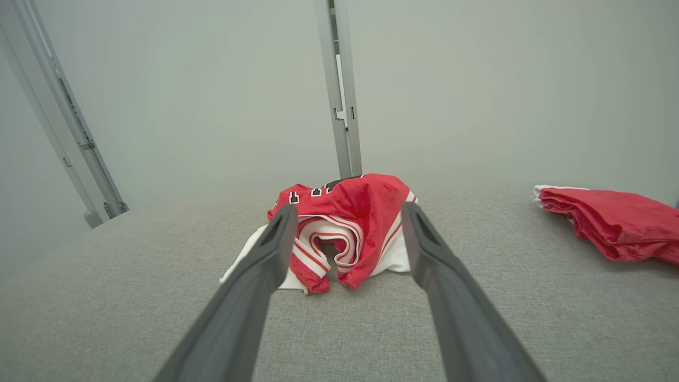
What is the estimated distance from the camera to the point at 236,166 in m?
0.954

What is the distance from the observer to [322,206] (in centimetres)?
31.6

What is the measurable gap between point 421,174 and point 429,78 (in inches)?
10.98

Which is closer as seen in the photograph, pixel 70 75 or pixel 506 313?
pixel 506 313

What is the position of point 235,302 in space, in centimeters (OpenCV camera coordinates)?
(-2.6, 2.8, 6.5)

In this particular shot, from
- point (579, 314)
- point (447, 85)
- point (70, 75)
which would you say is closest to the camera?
point (579, 314)

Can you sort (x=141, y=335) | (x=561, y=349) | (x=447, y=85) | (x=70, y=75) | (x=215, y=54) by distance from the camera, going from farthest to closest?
1. (x=70, y=75)
2. (x=215, y=54)
3. (x=447, y=85)
4. (x=141, y=335)
5. (x=561, y=349)

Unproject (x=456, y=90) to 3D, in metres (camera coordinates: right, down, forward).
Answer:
(0.323, -0.271, 0.708)

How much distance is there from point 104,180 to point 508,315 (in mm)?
1434

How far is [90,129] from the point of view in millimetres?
1000

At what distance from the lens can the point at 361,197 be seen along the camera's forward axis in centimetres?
30.8

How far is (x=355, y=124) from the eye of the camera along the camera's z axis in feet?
2.625

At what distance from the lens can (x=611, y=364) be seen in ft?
0.621

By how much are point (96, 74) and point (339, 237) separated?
1.147 m

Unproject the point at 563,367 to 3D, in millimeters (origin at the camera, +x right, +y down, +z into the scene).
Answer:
(177, 139, 194)

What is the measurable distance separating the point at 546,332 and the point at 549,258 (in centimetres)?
10.7

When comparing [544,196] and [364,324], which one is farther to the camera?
[544,196]

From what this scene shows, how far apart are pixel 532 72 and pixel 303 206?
0.713 meters

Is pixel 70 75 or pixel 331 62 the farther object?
pixel 70 75

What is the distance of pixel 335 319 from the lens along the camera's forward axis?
0.260 meters

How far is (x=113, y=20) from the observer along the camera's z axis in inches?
31.60

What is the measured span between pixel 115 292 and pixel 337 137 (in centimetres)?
65.1

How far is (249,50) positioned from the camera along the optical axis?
2.539 ft
